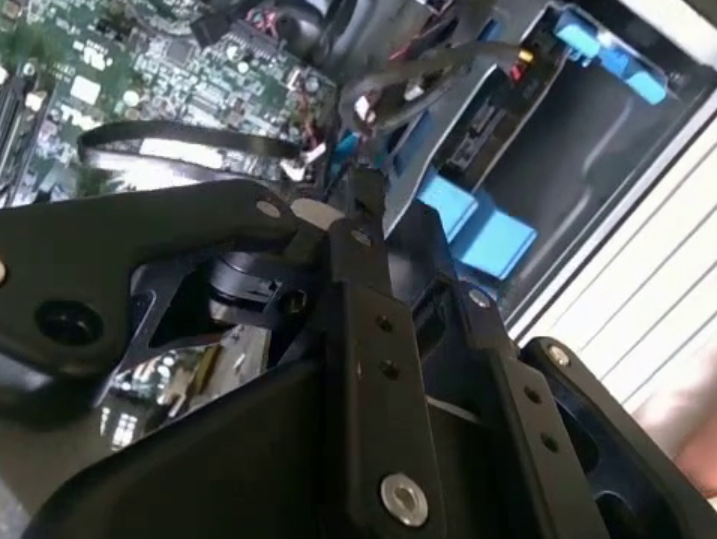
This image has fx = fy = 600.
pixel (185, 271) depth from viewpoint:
3.7 in
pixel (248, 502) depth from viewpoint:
2.5 in
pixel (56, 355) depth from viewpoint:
2.5 in
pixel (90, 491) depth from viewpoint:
2.3 in
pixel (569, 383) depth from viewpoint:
4.2 in
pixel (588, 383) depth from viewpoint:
4.3 in
